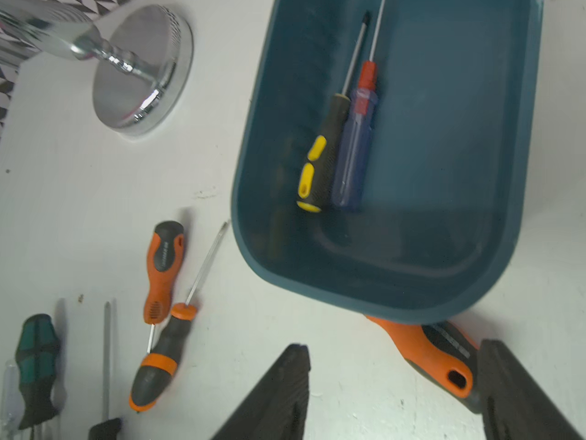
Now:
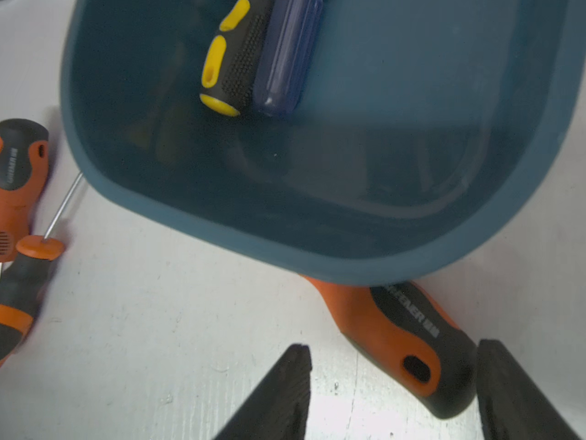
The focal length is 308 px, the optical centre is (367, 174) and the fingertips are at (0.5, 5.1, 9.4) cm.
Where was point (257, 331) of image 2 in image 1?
[342, 364]
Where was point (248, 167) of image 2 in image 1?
[327, 246]
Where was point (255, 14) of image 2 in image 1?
[330, 146]
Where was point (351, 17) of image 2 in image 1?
[392, 138]
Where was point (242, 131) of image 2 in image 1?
[322, 221]
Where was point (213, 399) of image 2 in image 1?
[313, 418]
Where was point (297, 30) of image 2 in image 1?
[357, 152]
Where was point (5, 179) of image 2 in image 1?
[160, 264]
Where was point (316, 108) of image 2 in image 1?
[372, 202]
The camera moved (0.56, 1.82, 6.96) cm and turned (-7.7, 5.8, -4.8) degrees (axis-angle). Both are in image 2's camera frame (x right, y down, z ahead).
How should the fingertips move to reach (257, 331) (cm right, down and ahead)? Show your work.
Match in image 1: (342, 364)
Lens distortion: small
With the camera's turn undone = (342, 364) rotated by (7.7, -5.8, 4.8) degrees = (300, 310)
Shift in x = 300 − 257 = 43 px
Pixels from centre = 300 − 367 = -67 px
Depth = (focal length × move right − pixels from centre × move ahead) ÷ shift = (308 × 0.56 − (-67) × 6.96) ÷ 43 = (172.48 − (-466.32)) ÷ 43 = 638.8 ÷ 43 = 14.9 cm
Right of the camera ≈ -5.3 cm
Down from the camera ≈ 7.1 cm
From the fingertips = (right, down, depth) − fingertips = (-5.3, 7.1, 14.9) − (0.5, 5.1, 9.4) = (-5.8, 2.0, 5.5) cm
Between the fingers? no
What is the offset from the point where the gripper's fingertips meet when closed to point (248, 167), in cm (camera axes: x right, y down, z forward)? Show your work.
Match in image 1: (327, 246)
Lens distortion: small
With the camera's turn undone = (327, 246) rotated by (7.7, -5.8, 4.8) degrees = (292, 200)
Shift in x = 292 − 248 = 44 px
Pixels from centre = 292 − 367 = -75 px
Depth = (focal length × move right − pixels from centre × move ahead) ÷ shift = (308 × 0.56 − (-75) × 6.96) ÷ 44 = (172.48 − (-522)) ÷ 44 = 694.48 ÷ 44 = 15.8 cm
Right of the camera = (x − centre x) × depth ÷ focal length = (248 − 367) × 15.8 ÷ 308 = -6.1 cm
Down from the camera = (y − centre y) × depth ÷ focal length = (167 − 174) × 15.8 ÷ 308 = -0.4 cm
From the fingertips = (right, down, depth) − fingertips = (-6.1, -0.4, 15.8) − (0.5, 5.1, 9.4) = (-6.6, -5.5, 6.4) cm
Between the fingers? no
